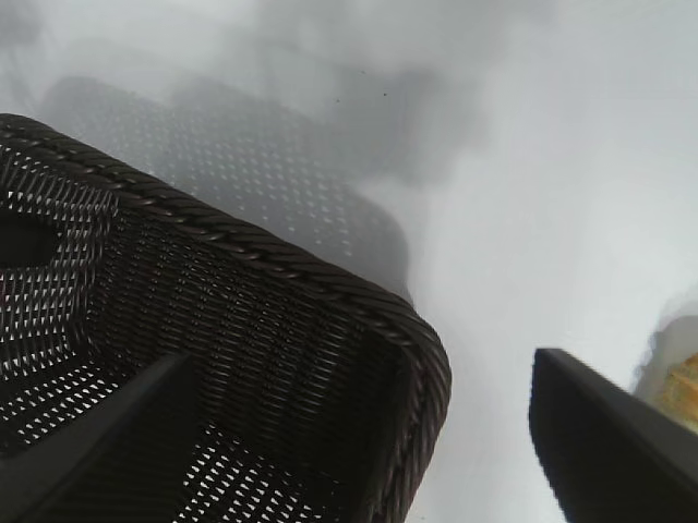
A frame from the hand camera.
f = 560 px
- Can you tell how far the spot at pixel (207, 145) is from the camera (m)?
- About 0.386 m
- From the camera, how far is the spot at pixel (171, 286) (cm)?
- About 39.1 cm
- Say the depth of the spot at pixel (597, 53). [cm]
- About 31.9 cm
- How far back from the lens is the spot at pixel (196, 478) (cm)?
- About 34.7 cm
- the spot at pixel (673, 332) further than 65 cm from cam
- Nope
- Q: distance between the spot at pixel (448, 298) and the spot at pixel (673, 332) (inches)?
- About 4.8 in
